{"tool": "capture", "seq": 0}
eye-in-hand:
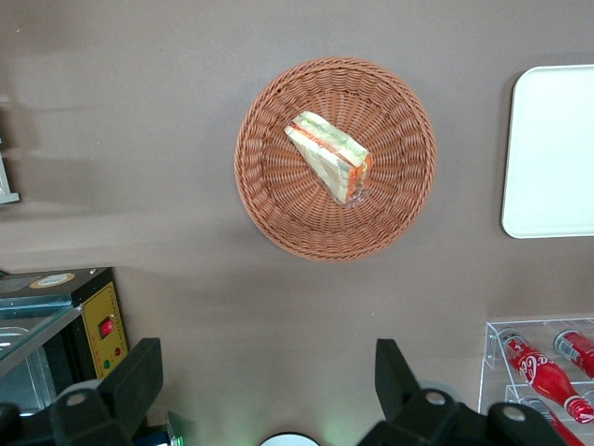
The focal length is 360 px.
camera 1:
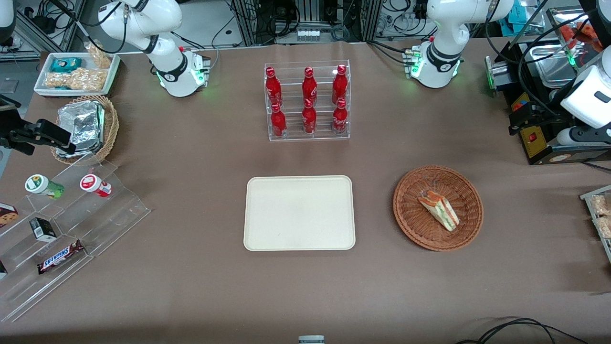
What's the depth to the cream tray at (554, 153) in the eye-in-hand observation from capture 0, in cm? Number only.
56.9
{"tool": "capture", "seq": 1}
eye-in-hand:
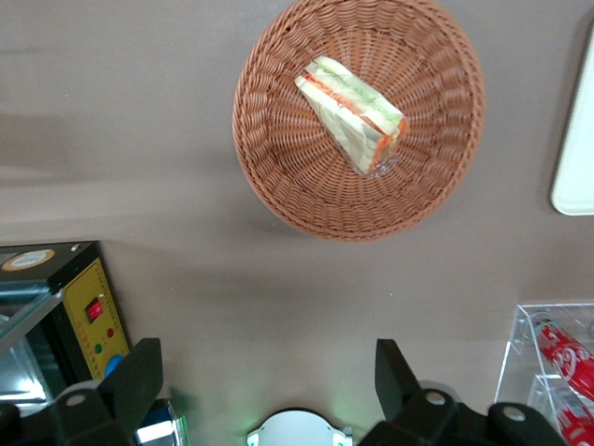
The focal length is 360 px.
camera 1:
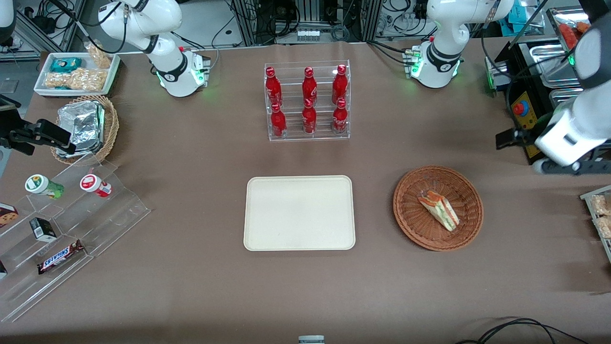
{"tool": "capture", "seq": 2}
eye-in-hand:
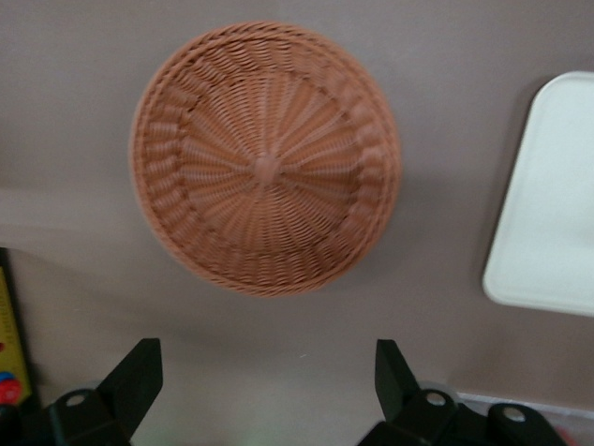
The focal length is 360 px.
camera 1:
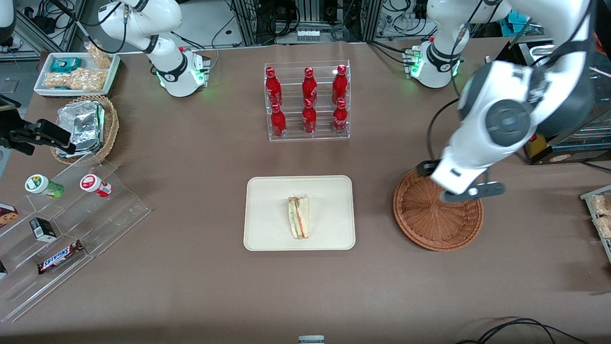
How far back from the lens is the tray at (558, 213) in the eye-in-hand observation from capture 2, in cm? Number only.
41.2
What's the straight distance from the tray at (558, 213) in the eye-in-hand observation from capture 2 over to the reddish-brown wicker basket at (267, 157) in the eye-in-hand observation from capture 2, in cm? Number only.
34.1
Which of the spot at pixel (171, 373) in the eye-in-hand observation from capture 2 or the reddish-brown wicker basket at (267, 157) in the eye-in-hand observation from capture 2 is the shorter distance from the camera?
reddish-brown wicker basket at (267, 157) in the eye-in-hand observation from capture 2
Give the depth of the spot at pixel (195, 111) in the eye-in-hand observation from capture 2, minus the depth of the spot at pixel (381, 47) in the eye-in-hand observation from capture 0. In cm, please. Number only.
-12.3
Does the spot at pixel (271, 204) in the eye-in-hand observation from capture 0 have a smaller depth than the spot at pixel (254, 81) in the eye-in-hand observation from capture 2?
Nope
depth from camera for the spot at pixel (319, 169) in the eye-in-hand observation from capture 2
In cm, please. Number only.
42.4
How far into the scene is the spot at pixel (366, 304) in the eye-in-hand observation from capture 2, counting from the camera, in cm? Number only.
48.0
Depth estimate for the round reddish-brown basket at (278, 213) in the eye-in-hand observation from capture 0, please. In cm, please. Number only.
57.6
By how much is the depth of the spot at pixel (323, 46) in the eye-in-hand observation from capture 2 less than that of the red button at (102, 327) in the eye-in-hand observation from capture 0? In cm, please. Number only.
22.1
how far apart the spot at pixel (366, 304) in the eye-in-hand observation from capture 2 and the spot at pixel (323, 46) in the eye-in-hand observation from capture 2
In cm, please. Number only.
31.3
